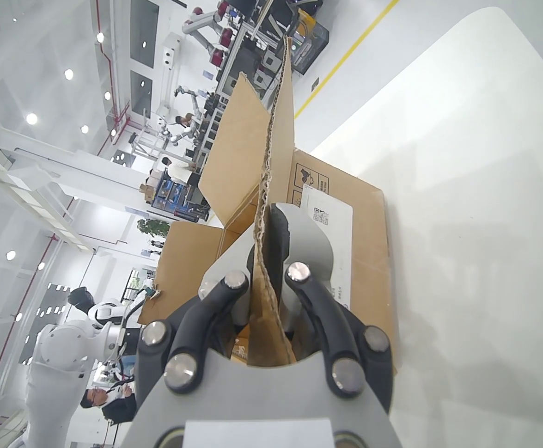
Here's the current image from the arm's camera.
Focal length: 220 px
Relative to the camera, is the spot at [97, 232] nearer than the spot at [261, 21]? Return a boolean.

false

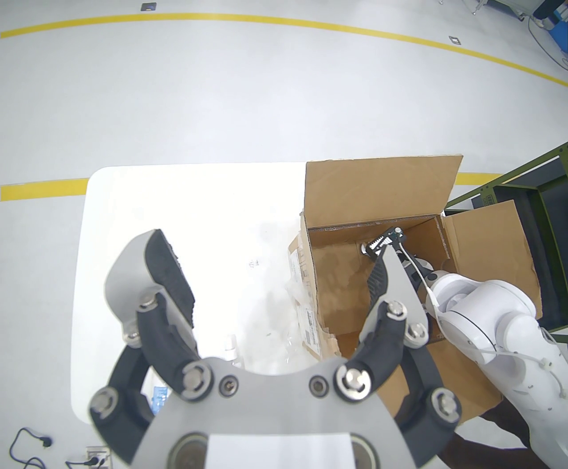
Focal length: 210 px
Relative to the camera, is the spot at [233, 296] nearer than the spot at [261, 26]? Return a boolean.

true

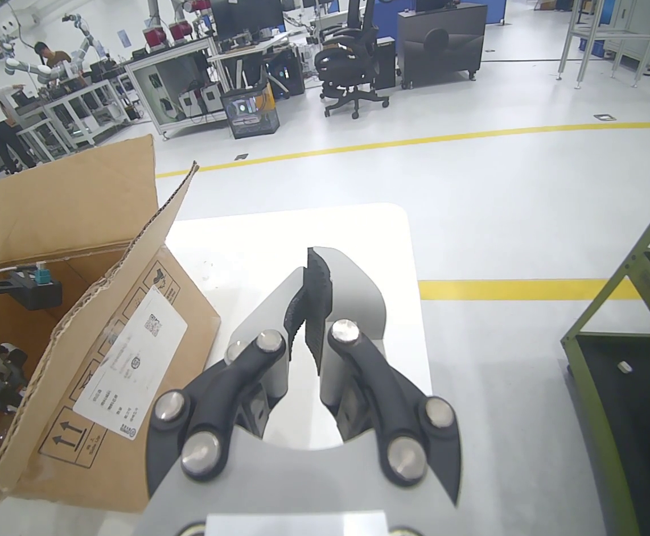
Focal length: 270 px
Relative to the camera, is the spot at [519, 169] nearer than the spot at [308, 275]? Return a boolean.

false

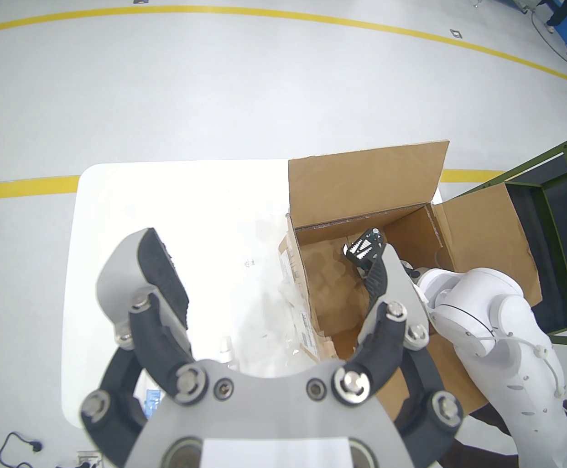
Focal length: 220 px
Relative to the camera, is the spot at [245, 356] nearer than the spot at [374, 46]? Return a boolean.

true

